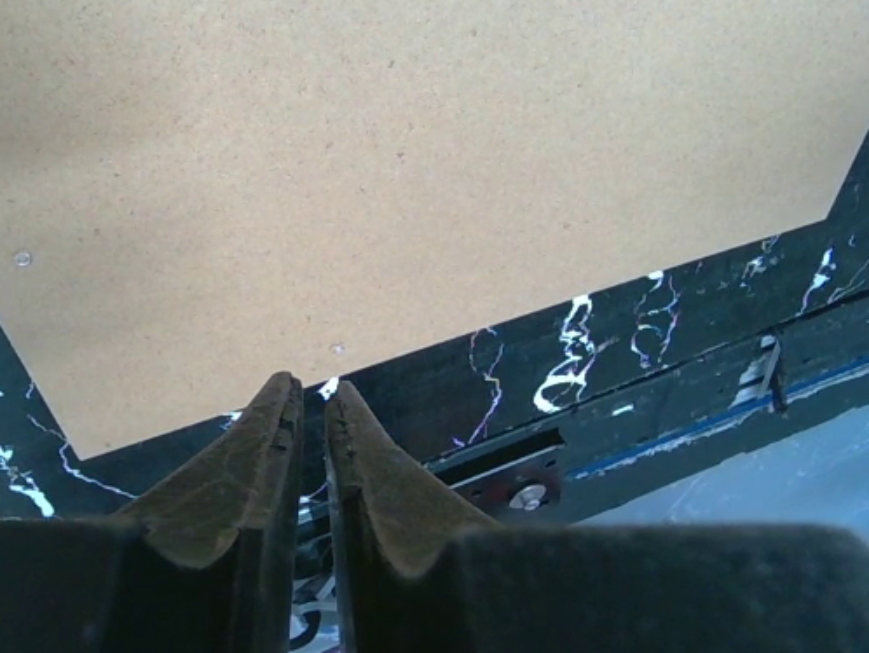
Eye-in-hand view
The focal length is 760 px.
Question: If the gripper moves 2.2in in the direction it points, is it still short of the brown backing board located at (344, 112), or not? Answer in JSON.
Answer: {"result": true}

